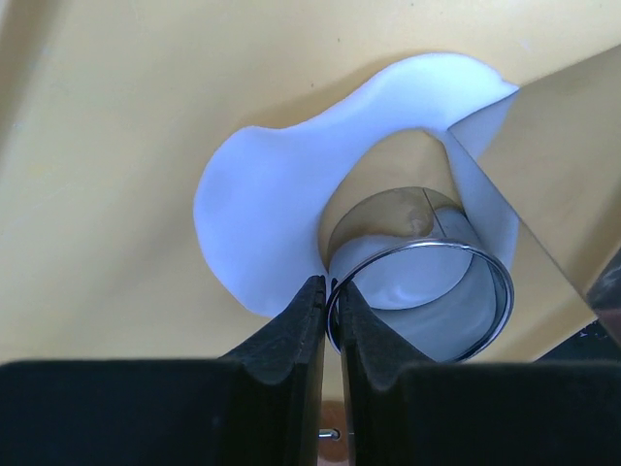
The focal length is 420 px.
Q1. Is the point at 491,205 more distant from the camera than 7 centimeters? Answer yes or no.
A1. Yes.

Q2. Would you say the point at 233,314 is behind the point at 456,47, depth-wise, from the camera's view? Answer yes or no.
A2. Yes.

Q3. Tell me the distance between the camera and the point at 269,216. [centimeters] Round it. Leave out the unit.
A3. 15

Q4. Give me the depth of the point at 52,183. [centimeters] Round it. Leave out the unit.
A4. 14

